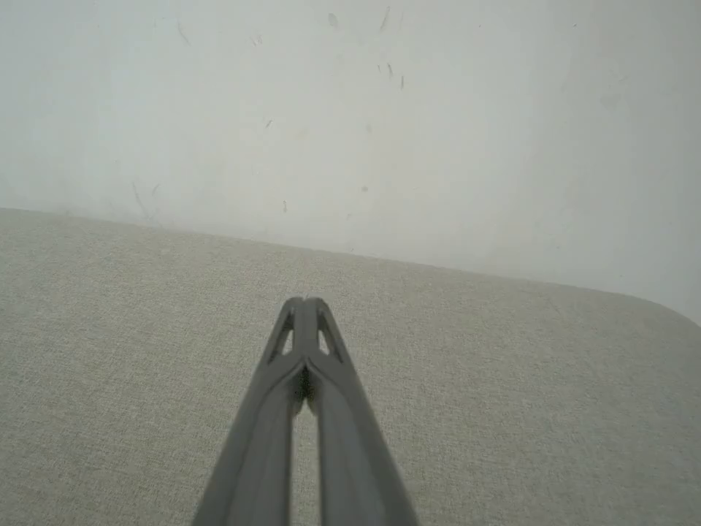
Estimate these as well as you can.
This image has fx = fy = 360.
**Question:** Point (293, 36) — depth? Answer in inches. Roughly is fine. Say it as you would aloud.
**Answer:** Eighteen inches

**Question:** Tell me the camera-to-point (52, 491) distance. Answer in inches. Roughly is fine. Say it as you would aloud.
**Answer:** Seven inches

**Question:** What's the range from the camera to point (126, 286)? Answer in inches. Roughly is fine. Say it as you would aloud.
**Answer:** Thirteen inches

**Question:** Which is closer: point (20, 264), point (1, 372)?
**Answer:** Point (1, 372)

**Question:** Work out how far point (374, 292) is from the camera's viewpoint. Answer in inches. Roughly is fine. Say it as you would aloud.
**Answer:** Sixteen inches

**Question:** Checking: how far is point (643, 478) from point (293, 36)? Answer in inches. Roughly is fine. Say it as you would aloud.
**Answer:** Twenty-two inches

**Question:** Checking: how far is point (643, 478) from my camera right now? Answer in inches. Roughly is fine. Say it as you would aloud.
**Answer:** Ten inches

